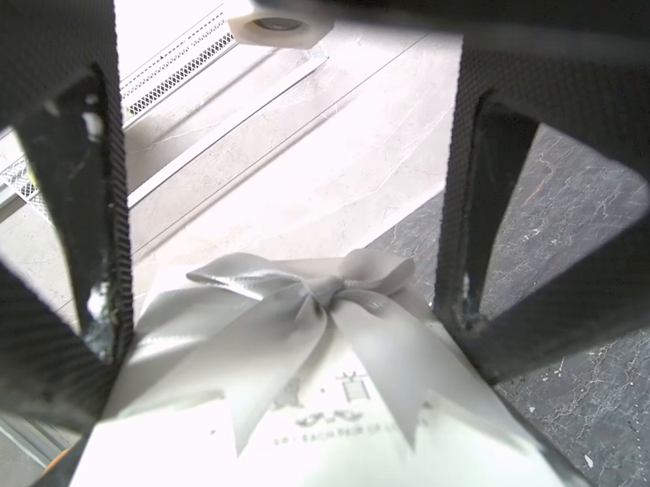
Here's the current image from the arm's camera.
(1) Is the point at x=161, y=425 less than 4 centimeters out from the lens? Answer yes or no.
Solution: no
